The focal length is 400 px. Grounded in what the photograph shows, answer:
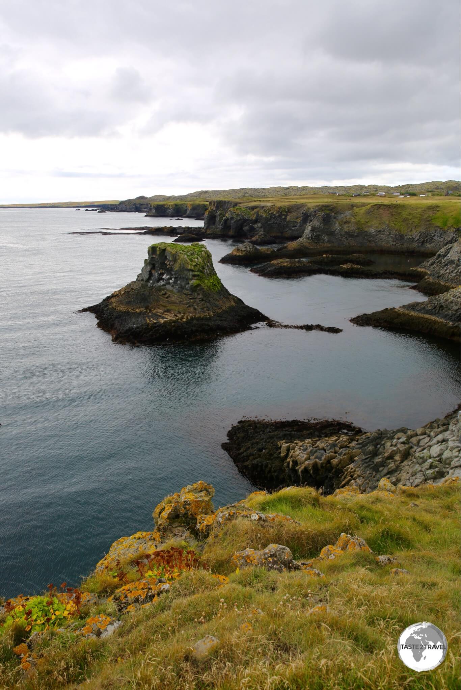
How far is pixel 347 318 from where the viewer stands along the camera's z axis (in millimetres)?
55875

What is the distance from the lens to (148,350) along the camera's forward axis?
44094 millimetres

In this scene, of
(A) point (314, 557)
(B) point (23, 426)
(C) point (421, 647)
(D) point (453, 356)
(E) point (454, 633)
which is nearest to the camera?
(C) point (421, 647)

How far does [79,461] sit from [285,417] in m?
14.5

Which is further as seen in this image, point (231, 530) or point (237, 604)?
point (231, 530)

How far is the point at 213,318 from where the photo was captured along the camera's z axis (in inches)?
2004

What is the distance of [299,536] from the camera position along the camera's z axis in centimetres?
1155

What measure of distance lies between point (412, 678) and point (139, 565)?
795 centimetres

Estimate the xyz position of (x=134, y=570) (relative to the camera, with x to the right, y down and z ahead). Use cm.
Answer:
(-269, 630, 1130)

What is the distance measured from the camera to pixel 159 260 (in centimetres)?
5512

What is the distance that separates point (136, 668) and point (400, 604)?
4309mm

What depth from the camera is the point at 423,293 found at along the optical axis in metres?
67.2

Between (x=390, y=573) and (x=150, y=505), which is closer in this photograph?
(x=390, y=573)

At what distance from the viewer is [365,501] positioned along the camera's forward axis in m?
14.7

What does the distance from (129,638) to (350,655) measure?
12.6 feet

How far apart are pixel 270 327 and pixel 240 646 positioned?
154 ft

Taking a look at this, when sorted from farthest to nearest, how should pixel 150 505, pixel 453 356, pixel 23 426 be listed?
pixel 453 356 > pixel 23 426 > pixel 150 505

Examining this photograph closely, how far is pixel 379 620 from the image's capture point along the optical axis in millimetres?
6258

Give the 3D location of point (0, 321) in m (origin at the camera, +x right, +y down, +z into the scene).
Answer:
(-29.54, -2.97, 51.91)

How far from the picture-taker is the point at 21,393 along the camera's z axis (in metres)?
33.3

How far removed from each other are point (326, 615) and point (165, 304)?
156ft

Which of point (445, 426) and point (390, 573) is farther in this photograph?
point (445, 426)

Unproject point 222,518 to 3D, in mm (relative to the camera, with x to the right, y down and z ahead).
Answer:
(-239, 5467, 12727)
